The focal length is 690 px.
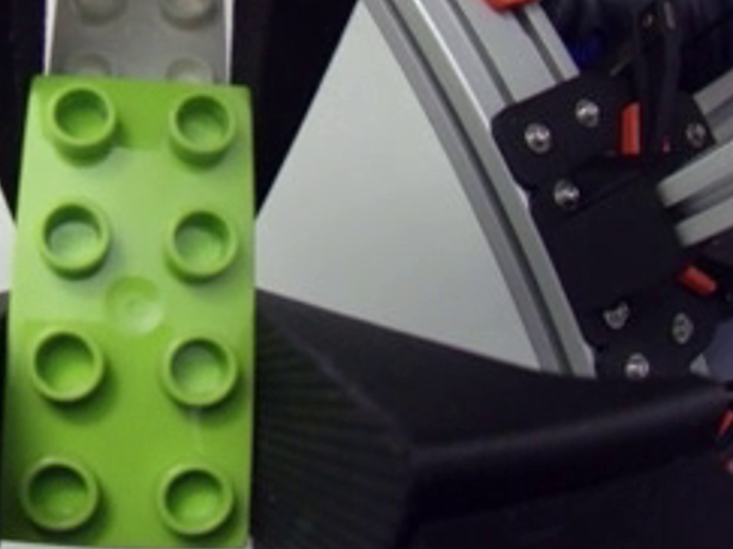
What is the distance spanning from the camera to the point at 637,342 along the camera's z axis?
31.4 cm

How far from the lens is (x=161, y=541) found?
3.24 inches

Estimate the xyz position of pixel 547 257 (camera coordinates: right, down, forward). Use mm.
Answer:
(84, -4, 311)

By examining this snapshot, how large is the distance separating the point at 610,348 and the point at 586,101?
0.119m

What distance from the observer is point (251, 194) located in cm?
9.9

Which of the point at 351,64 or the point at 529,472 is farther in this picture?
the point at 351,64

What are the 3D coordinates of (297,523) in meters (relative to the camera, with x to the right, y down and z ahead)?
(-0.006, 0.027, 0.071)

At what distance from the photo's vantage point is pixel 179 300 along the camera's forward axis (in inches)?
3.47

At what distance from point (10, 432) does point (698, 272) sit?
1.084 feet

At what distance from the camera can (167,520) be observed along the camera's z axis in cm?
8.0

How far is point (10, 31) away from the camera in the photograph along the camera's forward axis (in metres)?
0.075

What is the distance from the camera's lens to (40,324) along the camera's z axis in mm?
81

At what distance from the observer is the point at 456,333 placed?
330 mm

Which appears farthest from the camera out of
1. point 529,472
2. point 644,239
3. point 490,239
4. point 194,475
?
point 490,239

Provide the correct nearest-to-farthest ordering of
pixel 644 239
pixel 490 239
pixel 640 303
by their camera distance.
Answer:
pixel 644 239 < pixel 640 303 < pixel 490 239

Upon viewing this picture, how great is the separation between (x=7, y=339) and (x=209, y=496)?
0.033m

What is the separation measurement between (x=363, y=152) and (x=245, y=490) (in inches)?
10.21

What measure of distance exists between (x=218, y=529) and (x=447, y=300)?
0.254 metres

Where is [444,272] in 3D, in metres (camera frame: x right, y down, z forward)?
(0.038, 0.000, 0.333)

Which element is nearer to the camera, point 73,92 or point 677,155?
point 73,92

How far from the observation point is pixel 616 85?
34.2 centimetres

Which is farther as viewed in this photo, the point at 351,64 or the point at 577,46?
the point at 577,46

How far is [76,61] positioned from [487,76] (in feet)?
0.813
